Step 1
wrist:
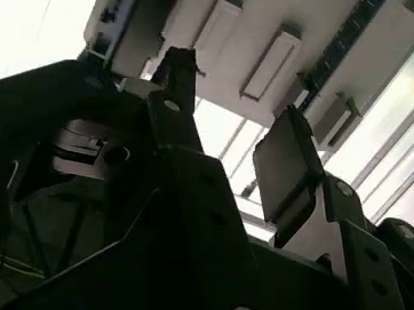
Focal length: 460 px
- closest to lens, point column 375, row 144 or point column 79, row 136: point column 79, row 136
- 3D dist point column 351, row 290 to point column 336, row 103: 26.9 centimeters
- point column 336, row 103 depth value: 33.5 centimeters
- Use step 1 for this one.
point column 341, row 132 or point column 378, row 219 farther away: point column 378, row 219
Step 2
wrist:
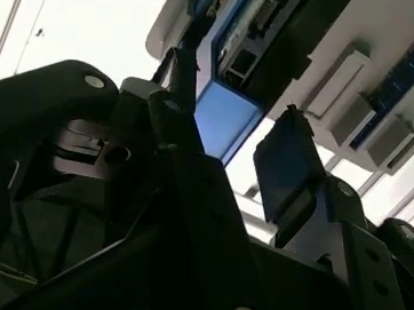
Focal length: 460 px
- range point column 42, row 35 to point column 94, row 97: 22.7 centimeters
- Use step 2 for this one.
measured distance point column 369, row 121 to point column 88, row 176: 24.7 centimeters
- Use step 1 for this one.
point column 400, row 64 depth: 33.2 centimeters
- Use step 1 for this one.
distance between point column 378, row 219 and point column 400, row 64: 15.3 centimeters
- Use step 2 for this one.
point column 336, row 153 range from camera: 35.0 centimeters
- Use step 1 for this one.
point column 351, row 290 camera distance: 8.3 centimeters
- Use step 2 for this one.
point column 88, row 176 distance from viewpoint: 10.7 centimeters
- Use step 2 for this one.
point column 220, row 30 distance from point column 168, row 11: 12.5 centimeters
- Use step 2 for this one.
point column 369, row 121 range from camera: 30.9 centimeters
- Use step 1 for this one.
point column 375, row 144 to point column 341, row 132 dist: 5.9 centimeters
